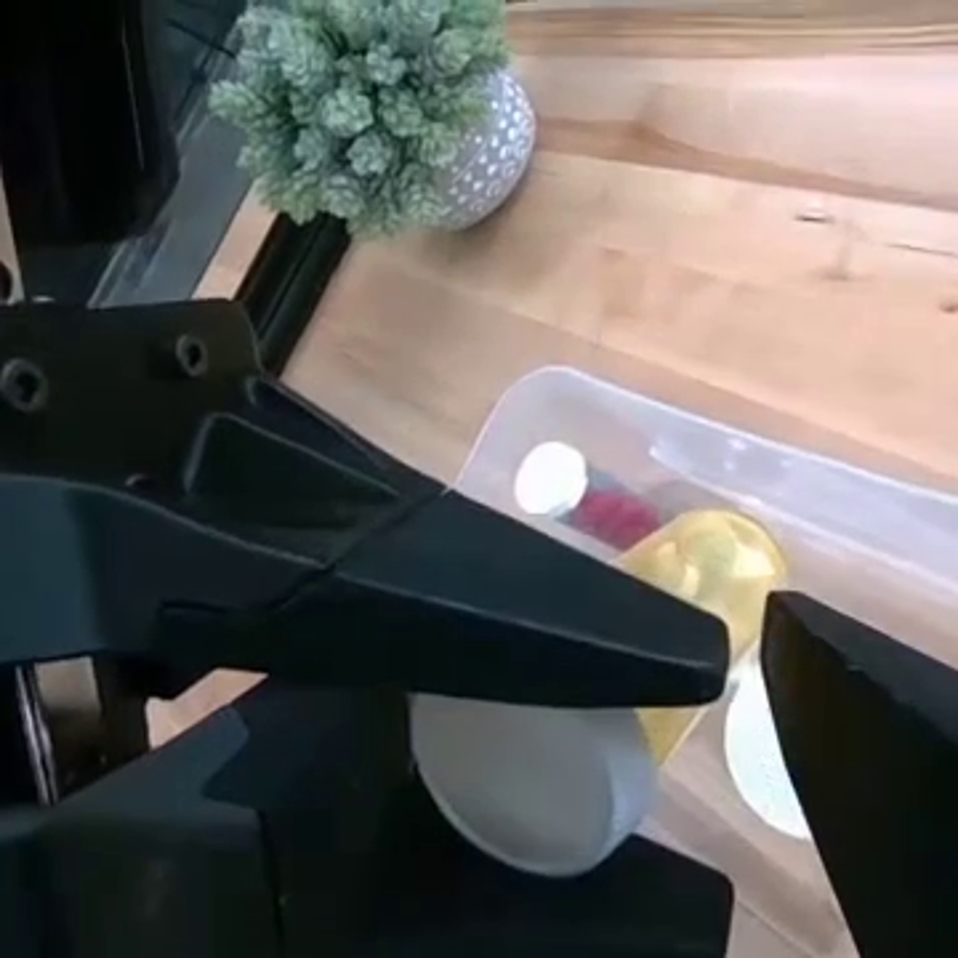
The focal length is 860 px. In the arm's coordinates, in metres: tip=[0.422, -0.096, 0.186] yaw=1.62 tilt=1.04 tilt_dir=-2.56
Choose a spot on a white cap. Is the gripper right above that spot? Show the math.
White cap: pixel (538, 773)
Going straight down, the gripper lands at: (607, 624)
Error right in the image ≈ 0.001 m
Error up in the image ≈ -0.019 m
Image right, in the arm's axes = (cos(yaw), sin(yaw)) = (cos(1.62), sin(1.62)) = (-0.049, 0.999)
Image up, in the arm's axes = (-sin(yaw), cos(yaw)) = (-0.999, -0.049)
Move = error right * image right + error up * image up = 0.001 * (-0.049, 0.999) + (-0.019) * (-0.999, -0.049) = (0.019, 0.002) m
New position = tip + move = (0.422, -0.096) + (0.019, 0.002) = (0.441, -0.094) m
Distance to move = sqrt(0.019^2 + 0.002^2) = 0.019 m
Lined up (within 0.02 m)? 0.019 < 0.02, so yes
